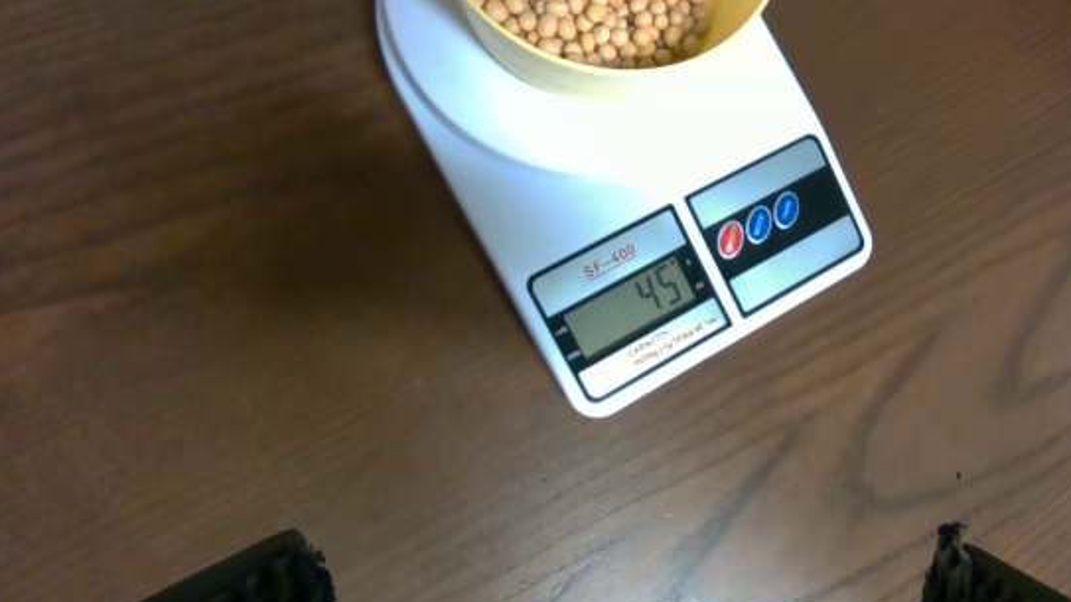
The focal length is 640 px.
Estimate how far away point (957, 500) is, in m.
0.29
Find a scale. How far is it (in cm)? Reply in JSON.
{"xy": [667, 218], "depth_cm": 25.6}
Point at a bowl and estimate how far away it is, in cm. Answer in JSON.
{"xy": [553, 74], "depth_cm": 19.8}
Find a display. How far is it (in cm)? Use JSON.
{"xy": [653, 293], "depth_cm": 25.5}
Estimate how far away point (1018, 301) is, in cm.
31.2
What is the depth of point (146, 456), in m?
0.23
